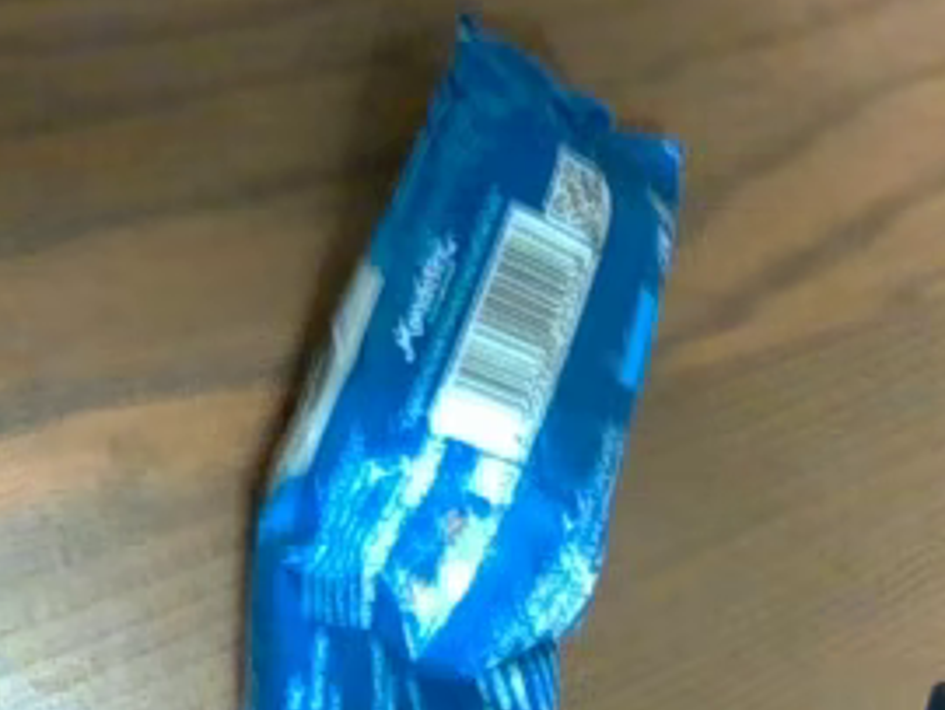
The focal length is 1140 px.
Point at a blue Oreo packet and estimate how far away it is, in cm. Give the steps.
Position in the image: (432, 519)
Edges: (263, 499), (597, 578)
Apparent size = sqrt((597 - 263)^2 + (578 - 499)^2) = 343 px
Actual size ≈ 5.4 cm
Distance = focal length * actual size / apparent size = 1140 * 5.4 / 343 = 17.9 cm
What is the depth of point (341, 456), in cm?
16.8
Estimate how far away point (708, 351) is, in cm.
23.3
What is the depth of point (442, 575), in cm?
17.0
